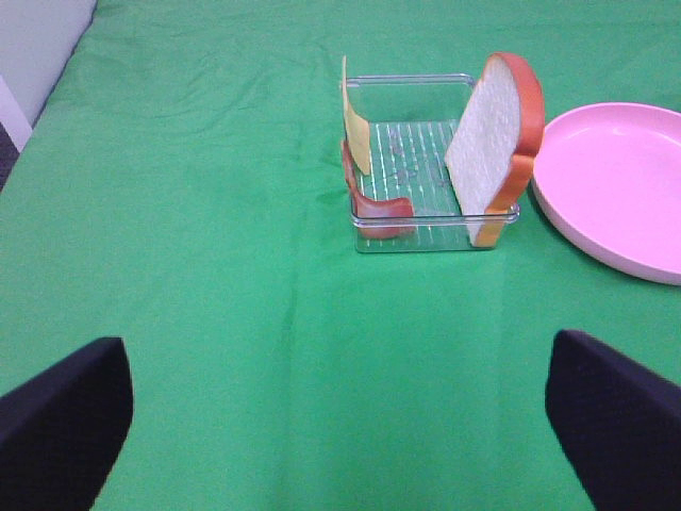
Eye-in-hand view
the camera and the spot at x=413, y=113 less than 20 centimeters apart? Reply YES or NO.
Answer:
NO
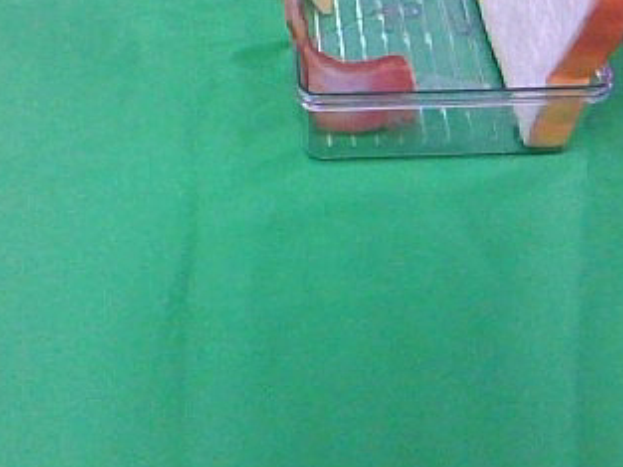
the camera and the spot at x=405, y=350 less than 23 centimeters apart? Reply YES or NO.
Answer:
NO
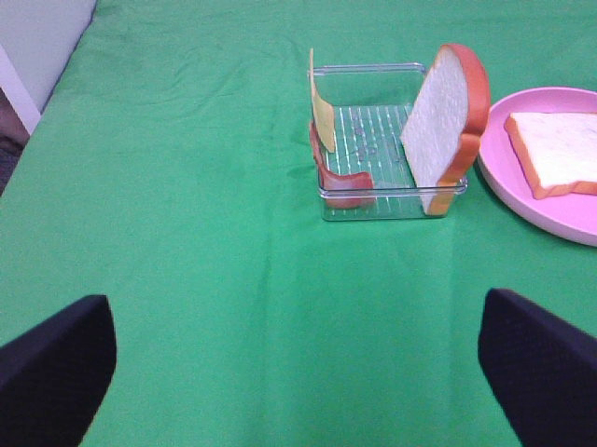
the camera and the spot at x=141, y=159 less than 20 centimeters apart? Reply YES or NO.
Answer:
NO
